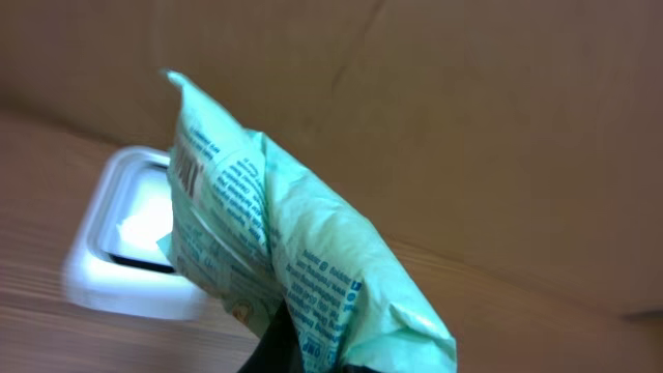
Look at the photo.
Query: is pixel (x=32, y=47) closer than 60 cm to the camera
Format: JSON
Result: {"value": true}
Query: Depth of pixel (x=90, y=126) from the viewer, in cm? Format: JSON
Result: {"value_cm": 36.0}
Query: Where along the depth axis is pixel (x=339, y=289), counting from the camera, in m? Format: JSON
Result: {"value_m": 0.069}
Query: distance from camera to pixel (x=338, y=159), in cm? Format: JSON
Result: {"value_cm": 35.4}
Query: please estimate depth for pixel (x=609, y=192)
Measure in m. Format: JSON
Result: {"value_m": 0.349}
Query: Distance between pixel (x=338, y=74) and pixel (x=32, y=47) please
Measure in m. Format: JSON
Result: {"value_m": 0.263}
